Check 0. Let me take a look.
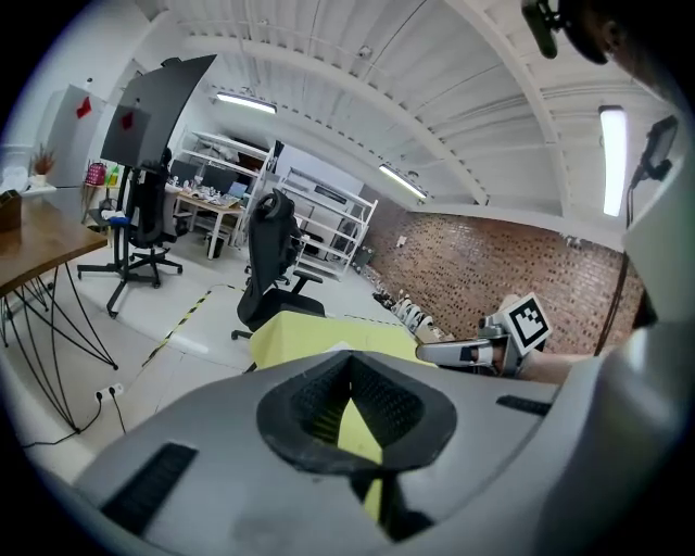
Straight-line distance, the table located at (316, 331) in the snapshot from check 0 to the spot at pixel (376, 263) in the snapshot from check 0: 4.68 metres.
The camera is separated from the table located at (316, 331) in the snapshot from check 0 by 0.51 metres.
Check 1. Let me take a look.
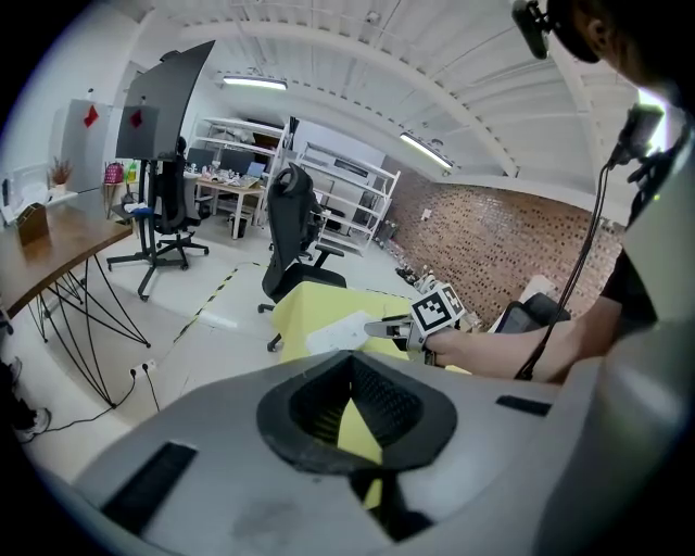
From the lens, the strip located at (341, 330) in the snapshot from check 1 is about 0.39 metres away.
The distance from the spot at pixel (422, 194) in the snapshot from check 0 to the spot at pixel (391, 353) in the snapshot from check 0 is 3.33 metres.
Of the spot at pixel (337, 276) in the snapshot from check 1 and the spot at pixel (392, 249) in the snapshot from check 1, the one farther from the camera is the spot at pixel (392, 249) in the snapshot from check 1.
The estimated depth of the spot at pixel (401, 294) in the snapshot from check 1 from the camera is 2.65 metres.
